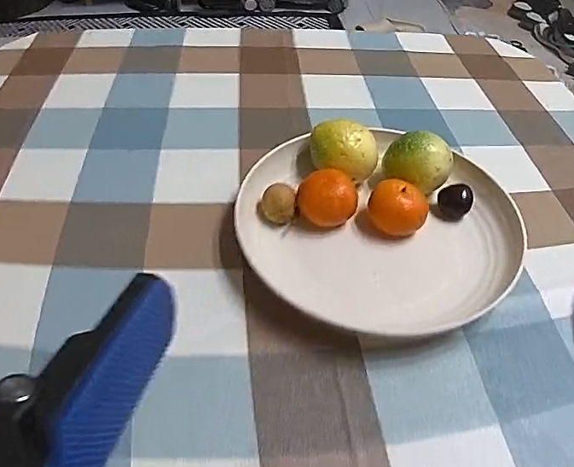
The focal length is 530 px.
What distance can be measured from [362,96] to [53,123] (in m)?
0.31

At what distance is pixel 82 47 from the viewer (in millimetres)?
558

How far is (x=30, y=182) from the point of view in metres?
0.40

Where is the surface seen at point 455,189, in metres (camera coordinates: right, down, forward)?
(0.124, -0.031, 0.376)

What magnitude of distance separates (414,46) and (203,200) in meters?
0.37

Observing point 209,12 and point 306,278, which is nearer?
point 306,278

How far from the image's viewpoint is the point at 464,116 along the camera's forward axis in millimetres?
493

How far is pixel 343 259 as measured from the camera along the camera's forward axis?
0.35 meters

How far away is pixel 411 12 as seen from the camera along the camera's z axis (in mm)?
1844

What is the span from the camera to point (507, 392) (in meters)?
0.28

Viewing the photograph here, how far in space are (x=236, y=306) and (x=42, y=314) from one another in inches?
5.02

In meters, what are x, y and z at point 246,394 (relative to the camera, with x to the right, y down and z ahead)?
(-0.025, 0.090, 0.284)

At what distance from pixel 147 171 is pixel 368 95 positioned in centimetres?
23.9

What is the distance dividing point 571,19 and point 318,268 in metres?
1.85

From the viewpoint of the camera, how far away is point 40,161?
1.355 ft

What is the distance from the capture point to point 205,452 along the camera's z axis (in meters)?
0.26

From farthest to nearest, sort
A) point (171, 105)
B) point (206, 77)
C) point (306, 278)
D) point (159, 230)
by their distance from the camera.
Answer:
point (206, 77) → point (171, 105) → point (159, 230) → point (306, 278)

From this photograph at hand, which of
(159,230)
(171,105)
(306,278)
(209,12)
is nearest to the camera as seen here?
(306,278)

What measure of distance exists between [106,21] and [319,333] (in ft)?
5.48

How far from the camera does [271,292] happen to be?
0.34 metres

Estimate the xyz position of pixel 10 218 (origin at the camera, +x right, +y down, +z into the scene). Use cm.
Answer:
(-21.3, -0.2, 36.5)

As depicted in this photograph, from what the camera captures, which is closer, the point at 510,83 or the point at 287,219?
the point at 287,219

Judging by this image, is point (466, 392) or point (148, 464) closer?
point (148, 464)
